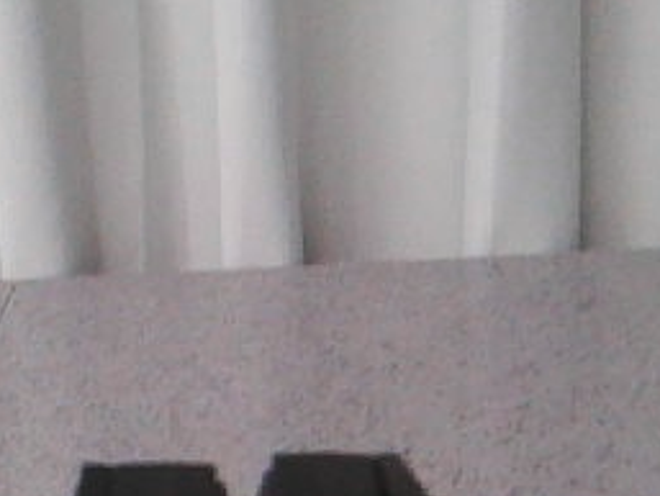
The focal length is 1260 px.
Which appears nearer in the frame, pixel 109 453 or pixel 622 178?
pixel 109 453

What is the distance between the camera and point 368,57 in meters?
0.707

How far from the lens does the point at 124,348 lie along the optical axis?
2.051 ft

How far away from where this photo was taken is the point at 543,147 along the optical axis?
719 mm

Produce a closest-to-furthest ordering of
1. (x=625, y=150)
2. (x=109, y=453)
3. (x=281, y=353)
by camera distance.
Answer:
1. (x=109, y=453)
2. (x=281, y=353)
3. (x=625, y=150)

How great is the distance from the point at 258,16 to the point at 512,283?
0.198 metres

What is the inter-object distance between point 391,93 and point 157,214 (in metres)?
0.151

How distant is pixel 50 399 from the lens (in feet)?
1.892

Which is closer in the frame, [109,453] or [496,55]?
[109,453]

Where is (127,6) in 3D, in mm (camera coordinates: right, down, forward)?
(-111, -132, 683)

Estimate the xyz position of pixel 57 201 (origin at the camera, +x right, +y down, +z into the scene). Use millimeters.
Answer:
(-156, -26, 715)

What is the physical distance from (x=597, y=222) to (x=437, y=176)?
0.097 metres

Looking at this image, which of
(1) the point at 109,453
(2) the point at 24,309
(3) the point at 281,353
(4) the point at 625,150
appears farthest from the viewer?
(4) the point at 625,150

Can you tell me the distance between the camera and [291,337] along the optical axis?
0.632 meters

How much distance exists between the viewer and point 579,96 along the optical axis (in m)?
0.713

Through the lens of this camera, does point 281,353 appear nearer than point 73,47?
Yes

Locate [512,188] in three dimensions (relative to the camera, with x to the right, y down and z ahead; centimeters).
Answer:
(10.2, -3.4, 72.5)

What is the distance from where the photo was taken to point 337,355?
614mm

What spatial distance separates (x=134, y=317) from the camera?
656 millimetres

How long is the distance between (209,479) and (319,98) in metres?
0.621

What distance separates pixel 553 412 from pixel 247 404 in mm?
134

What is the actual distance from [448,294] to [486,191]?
7.9 centimetres

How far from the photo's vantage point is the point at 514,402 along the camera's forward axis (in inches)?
22.60
